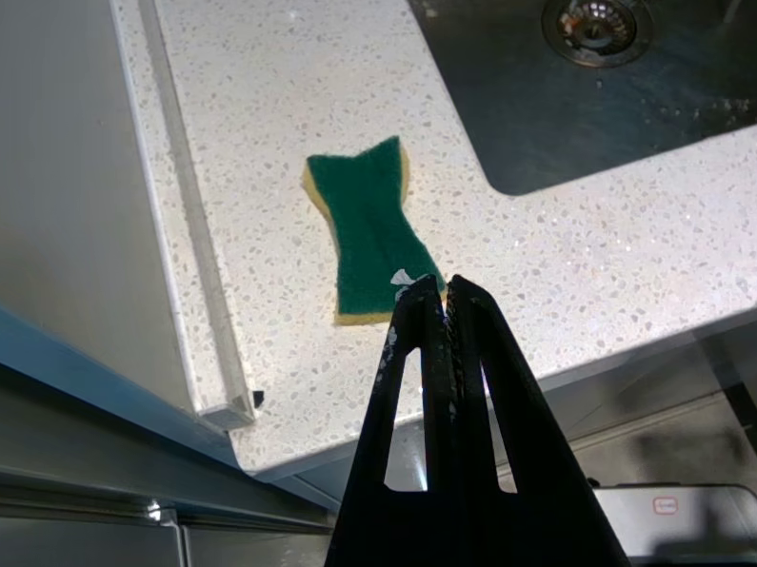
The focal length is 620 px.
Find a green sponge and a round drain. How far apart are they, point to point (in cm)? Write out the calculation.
Green sponge: at (353, 185), depth ≈ 33.9 cm
Round drain: at (594, 16), depth ≈ 66.7 cm
Offset in the image plane ≈ 35.6 cm
Depth offset = 66.7 - 33.9 = 32.8 cm
Distance = √(offset in the image plane² + depth offset²) = √(35.6² + 32.8²) = 48.4 cm
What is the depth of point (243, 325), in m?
0.32
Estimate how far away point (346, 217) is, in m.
0.33
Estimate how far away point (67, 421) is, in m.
0.22
